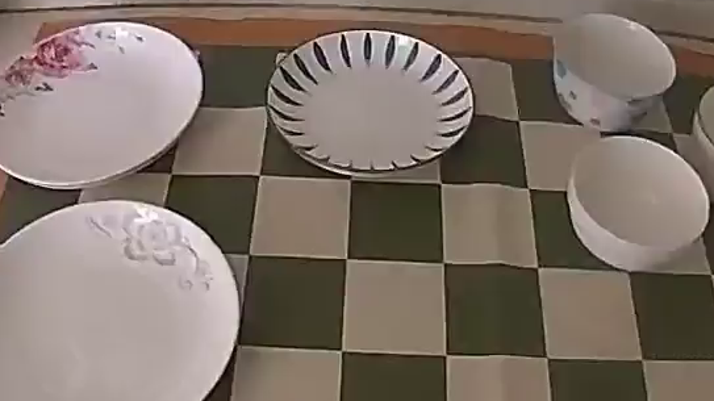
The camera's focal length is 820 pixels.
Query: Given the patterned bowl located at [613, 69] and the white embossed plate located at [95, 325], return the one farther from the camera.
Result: patterned bowl
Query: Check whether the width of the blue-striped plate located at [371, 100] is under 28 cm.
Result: yes
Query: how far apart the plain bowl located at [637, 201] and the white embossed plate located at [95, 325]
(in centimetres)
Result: 44.0
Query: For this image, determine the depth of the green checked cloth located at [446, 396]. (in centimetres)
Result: 55.9
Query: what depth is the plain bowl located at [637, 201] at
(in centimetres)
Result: 63.5
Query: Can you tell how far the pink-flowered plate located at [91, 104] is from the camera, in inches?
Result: 28.5
